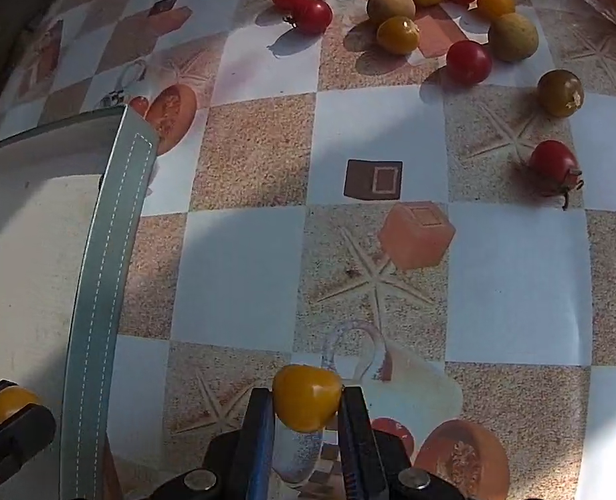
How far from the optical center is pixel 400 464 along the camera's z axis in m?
0.084

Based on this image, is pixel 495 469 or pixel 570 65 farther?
pixel 570 65

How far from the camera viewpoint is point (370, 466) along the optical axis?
0.264 ft

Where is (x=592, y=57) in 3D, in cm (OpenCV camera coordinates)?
(15.3, -11.0, 16.6)

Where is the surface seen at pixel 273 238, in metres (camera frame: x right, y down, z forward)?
(-0.016, -0.005, 0.187)

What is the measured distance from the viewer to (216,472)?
0.079 meters

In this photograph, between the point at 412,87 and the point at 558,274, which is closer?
the point at 558,274

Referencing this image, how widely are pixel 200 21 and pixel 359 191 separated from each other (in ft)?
0.611

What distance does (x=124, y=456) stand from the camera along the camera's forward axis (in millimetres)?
179

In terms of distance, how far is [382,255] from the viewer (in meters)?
0.170

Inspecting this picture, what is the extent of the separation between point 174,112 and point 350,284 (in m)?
0.154

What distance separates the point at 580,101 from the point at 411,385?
0.149m

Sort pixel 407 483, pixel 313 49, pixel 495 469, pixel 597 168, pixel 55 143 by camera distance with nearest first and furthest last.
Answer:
pixel 407 483, pixel 495 469, pixel 597 168, pixel 313 49, pixel 55 143

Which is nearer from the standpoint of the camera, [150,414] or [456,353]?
[456,353]

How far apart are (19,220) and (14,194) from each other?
32mm

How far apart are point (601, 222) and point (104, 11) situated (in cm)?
42.7

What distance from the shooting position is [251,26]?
0.238 meters

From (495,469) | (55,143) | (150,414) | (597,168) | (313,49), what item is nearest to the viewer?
(495,469)

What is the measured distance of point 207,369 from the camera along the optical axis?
7.02 inches

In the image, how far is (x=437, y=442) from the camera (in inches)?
5.57

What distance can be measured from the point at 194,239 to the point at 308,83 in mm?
101

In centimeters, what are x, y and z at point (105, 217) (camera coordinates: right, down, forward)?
(-10.1, -1.8, 18.9)

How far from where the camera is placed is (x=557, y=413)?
0.130 meters
